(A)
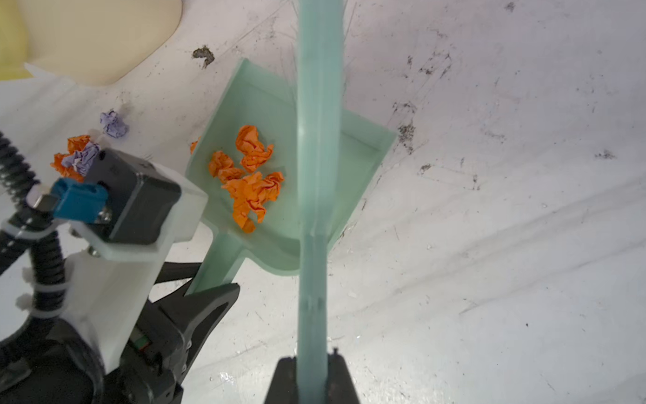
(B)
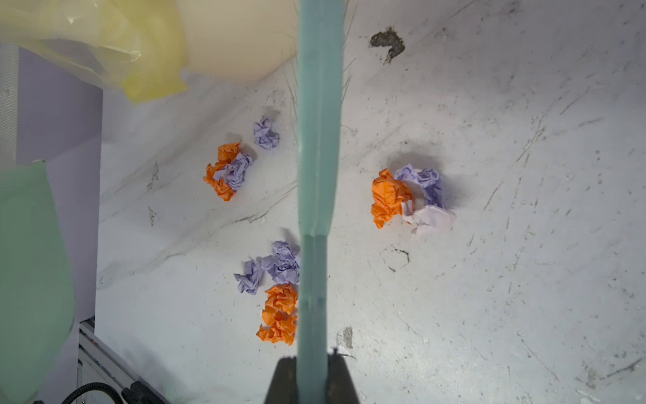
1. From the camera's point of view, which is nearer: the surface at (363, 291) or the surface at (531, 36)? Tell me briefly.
The surface at (531, 36), by the look of it.
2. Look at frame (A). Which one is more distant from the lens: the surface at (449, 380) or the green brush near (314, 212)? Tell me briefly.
The surface at (449, 380) lies farther out.
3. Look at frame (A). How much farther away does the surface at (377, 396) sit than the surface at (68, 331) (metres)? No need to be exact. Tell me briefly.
Around 0.15 meters deeper.
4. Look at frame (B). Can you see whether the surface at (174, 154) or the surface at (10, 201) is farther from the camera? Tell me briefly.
The surface at (174, 154) sits farther back.
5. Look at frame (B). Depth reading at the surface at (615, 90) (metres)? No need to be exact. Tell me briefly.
Somewhere near 0.19 meters.
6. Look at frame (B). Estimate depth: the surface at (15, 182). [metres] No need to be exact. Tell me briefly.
I'd say 0.19 meters.
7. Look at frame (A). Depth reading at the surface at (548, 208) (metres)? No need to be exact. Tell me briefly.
0.27 meters.
